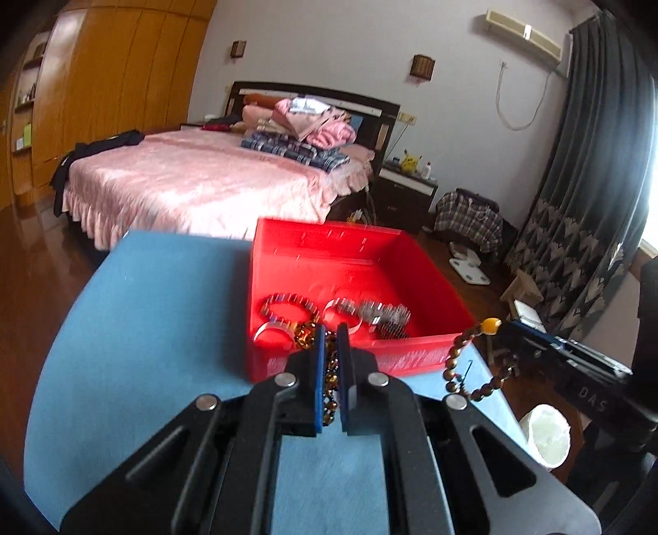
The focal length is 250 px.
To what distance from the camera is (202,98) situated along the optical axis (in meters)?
2.489

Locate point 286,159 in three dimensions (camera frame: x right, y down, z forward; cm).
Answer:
(-23.6, -59.7, 125.6)

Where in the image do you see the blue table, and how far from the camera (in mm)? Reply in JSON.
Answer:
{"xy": [156, 329], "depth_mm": 226}

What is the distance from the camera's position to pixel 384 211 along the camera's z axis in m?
2.022

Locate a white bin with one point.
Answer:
(545, 436)

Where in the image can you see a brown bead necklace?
(329, 381)

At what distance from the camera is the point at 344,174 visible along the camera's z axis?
5.089ft

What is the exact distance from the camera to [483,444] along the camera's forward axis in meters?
0.049

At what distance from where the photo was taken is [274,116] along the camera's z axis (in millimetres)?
1221

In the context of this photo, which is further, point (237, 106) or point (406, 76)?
point (237, 106)

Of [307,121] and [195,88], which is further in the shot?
[195,88]

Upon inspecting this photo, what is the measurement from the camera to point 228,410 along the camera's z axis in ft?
0.220

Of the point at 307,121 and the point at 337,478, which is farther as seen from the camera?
the point at 307,121

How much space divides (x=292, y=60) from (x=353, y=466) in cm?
301.6

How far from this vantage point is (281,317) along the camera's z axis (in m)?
0.287

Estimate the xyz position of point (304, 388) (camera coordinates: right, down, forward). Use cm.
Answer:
(-1.0, 4.3, 8.6)

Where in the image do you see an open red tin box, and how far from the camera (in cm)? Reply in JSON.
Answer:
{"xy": [428, 350], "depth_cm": 23.3}

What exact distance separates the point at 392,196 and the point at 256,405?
6.720 feet

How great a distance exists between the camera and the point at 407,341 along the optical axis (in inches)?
8.56

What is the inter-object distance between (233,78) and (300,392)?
11.159ft

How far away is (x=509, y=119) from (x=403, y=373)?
250.7 cm
